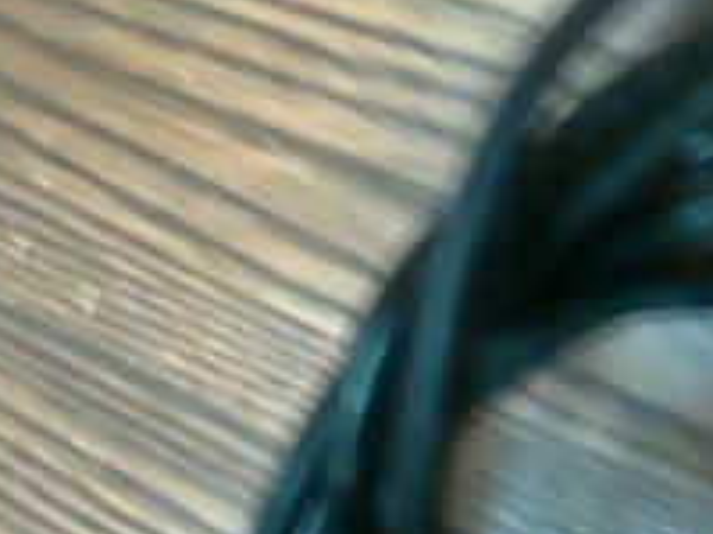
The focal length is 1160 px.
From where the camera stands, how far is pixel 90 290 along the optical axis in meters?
0.15

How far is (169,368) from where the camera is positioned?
0.14 meters

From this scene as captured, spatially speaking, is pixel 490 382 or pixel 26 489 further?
pixel 26 489

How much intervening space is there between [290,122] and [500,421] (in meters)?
0.04

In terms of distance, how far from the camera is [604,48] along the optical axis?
0.12 m

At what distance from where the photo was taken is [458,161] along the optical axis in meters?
0.12

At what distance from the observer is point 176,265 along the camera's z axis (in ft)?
0.47

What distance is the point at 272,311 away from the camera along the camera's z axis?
5.41 inches

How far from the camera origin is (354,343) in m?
0.13

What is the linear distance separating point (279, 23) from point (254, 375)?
0.04 m

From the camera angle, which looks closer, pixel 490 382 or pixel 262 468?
pixel 490 382

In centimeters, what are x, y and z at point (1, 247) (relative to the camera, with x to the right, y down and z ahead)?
(-4.8, -0.3, 15.5)

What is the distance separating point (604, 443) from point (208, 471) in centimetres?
5.0

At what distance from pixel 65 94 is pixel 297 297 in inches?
1.62

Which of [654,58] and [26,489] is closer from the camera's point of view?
[654,58]

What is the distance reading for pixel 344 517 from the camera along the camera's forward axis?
0.404ft

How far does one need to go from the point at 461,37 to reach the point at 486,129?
0.01 metres

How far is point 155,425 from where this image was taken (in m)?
0.15

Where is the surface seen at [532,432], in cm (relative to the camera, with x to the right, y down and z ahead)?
(1.9, 1.8, 12.5)

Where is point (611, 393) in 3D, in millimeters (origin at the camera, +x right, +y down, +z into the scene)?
(26, 13, 120)
